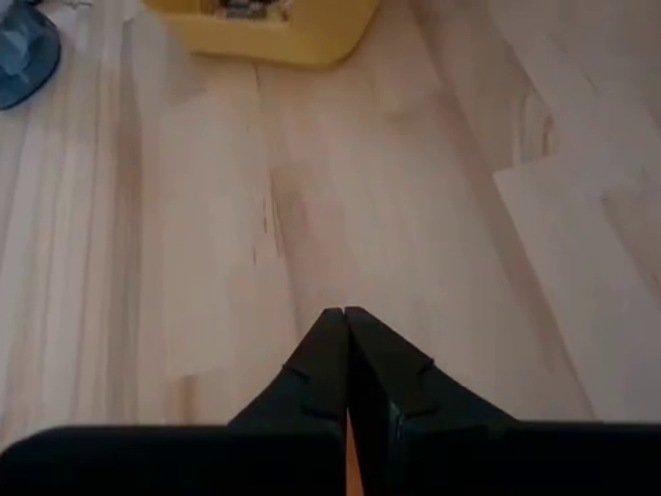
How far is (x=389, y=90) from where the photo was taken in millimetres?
330

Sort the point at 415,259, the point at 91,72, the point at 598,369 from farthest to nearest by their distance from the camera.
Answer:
the point at 91,72
the point at 415,259
the point at 598,369

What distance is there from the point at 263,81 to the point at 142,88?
12.9 cm

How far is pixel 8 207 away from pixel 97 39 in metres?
0.209

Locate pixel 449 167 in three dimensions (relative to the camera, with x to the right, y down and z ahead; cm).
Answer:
(7.5, -5.1, 29.2)

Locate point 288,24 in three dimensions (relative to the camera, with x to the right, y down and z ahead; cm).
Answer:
(-3.1, -16.1, 31.9)

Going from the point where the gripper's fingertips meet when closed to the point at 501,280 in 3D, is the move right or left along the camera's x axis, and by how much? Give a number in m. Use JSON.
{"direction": "right", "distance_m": 0.093}

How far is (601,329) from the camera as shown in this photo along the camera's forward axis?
23.1 cm

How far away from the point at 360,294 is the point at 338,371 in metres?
0.200

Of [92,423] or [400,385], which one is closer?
[400,385]

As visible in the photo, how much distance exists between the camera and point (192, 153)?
0.357 metres

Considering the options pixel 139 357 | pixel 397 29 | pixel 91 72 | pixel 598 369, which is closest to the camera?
pixel 598 369

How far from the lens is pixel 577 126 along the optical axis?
0.281 meters

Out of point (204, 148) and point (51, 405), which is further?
point (204, 148)

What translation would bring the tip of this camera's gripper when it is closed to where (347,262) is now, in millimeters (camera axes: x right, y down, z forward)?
(9, -11, 172)

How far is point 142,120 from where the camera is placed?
1.282ft

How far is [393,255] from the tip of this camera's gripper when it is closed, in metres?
0.171

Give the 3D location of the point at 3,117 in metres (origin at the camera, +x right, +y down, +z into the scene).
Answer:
(-0.355, -0.142, 0.455)

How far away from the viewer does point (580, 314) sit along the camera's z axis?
0.776 ft

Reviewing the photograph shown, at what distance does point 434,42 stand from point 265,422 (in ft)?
1.127

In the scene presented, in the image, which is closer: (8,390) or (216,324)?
(216,324)

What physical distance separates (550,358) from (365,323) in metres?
0.175

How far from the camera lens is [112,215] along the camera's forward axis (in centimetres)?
35.2

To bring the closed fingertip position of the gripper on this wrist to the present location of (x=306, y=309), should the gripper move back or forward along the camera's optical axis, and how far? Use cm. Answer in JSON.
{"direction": "forward", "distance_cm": 16.6}

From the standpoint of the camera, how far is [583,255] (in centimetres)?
24.8

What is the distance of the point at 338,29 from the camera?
0.332 meters

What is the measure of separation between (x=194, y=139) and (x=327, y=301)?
187 millimetres
